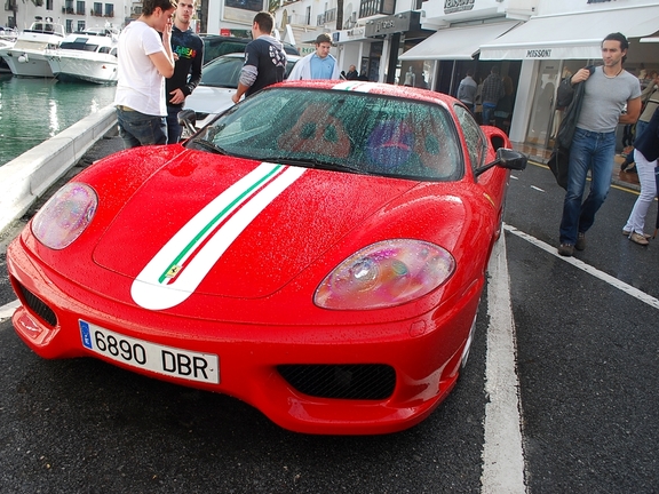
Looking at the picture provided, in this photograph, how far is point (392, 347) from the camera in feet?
5.40

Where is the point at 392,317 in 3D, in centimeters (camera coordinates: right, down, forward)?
(19, 21, 170)

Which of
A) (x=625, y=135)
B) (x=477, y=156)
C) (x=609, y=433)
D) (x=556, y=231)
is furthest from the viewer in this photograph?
(x=625, y=135)

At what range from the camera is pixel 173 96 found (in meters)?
4.76

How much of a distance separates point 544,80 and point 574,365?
13.4m

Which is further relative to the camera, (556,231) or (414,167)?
(556,231)

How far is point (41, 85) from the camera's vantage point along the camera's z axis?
877 inches

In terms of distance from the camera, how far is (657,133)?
4.92 metres

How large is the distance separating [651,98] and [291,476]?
11350 millimetres

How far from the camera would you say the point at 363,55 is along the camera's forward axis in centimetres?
3058

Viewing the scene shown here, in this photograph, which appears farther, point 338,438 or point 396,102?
point 396,102

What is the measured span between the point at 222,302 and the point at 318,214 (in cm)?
56

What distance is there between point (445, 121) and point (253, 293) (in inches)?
63.3

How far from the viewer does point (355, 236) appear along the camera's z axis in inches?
77.8

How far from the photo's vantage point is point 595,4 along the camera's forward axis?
42.1 feet

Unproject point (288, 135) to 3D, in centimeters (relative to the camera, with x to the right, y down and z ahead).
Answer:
(-19, -53, 275)

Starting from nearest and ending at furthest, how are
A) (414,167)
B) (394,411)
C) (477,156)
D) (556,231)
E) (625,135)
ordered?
1. (394,411)
2. (414,167)
3. (477,156)
4. (556,231)
5. (625,135)

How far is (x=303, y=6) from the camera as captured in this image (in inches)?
1799

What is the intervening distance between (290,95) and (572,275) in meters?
2.34

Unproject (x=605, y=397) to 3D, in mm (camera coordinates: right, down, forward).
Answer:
(1150, 626, 2404)

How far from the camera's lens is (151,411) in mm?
1961

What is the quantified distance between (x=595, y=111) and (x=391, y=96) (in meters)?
2.03

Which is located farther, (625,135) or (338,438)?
(625,135)
